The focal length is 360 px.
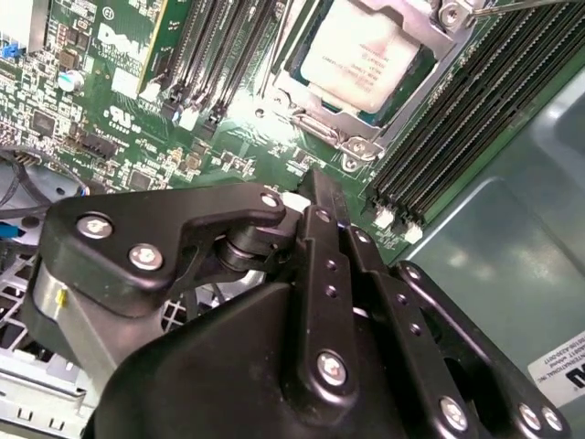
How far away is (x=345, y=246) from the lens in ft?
0.389

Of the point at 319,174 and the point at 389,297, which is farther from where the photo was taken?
the point at 319,174

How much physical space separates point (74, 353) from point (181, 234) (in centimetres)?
3.4

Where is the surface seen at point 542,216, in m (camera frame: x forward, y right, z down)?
(0.152, 0.107, -0.001)

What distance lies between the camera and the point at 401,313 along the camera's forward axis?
3.42 inches

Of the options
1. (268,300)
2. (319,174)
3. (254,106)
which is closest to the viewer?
(268,300)

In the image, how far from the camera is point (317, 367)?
61 mm

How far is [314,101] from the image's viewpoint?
0.577 ft

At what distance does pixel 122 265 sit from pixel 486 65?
0.575 ft

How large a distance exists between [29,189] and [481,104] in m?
0.258

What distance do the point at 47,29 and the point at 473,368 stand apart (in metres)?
0.222

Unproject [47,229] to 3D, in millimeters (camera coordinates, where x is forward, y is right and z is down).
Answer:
(68, -46, 2)

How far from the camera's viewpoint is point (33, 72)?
18.3 centimetres

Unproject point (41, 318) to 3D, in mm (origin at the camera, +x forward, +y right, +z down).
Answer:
(76, -53, 21)

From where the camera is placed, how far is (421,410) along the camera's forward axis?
0.211 ft

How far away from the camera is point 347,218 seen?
5.34 inches

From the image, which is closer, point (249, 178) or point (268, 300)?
point (268, 300)

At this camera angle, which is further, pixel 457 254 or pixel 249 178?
pixel 249 178

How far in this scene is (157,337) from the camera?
0.069m

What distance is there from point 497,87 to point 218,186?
146 mm

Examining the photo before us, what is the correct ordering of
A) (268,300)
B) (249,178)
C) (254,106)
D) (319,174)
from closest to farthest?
(268,300) < (319,174) < (254,106) < (249,178)

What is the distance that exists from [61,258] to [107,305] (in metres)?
0.012

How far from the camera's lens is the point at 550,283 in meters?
0.135
